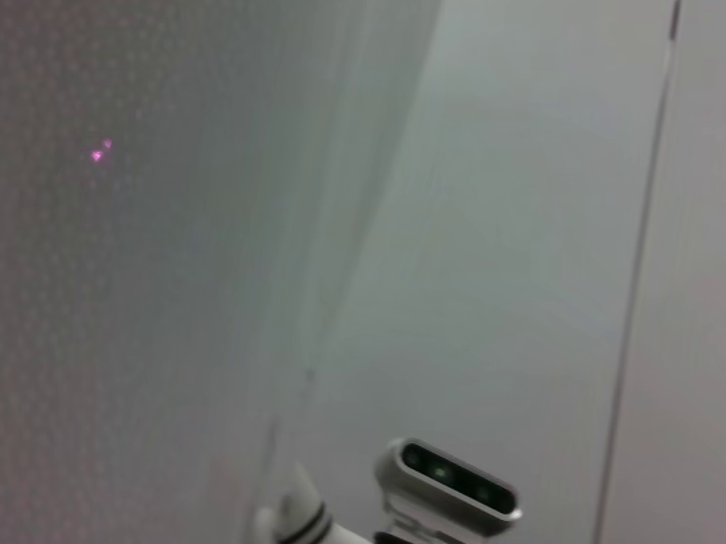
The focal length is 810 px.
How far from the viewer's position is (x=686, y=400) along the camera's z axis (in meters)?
0.800

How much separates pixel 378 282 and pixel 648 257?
273mm

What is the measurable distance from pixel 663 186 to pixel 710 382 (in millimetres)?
201

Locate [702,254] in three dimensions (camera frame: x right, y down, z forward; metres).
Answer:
(0.341, -0.018, 0.822)

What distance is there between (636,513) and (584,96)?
41.8cm

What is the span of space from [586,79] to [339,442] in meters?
0.448

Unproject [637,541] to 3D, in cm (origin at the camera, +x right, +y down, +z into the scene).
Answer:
(26.0, 25.5, 77.7)

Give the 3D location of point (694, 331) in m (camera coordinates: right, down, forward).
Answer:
(0.328, 0.059, 0.811)

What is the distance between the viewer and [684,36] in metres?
0.858

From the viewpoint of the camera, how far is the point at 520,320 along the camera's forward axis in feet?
2.634

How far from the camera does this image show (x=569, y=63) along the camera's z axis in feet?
2.781

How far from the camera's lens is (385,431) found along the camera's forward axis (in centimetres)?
78.4

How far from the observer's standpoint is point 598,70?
2.781ft

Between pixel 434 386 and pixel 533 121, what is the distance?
0.289 metres

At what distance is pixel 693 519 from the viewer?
78.3 cm

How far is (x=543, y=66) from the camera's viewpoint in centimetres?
84.6

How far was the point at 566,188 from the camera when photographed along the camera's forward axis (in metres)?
0.825

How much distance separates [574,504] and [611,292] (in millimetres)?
208
